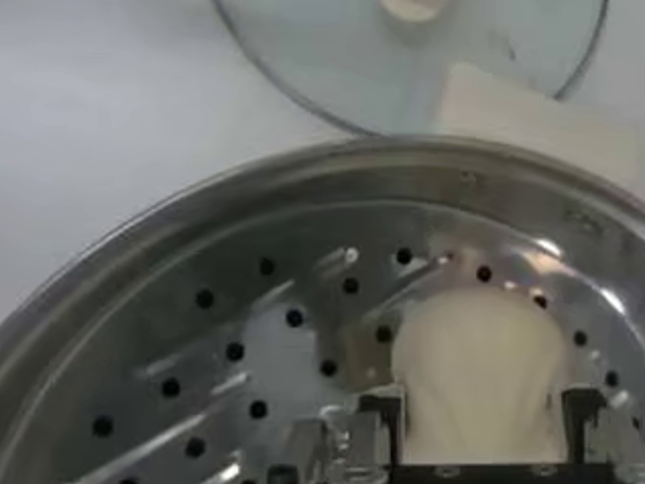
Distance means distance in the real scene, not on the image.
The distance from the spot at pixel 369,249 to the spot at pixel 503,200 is 2.1 in.
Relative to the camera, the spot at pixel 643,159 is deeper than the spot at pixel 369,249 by 6.4 in.
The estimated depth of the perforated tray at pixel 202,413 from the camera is 9.7 in.
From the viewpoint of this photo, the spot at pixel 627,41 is 16.9 in away.
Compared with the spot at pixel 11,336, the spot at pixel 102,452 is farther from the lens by 1.5 in.
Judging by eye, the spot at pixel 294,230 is 10.0 in from the camera.
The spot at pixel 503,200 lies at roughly 9.4 in from the camera.
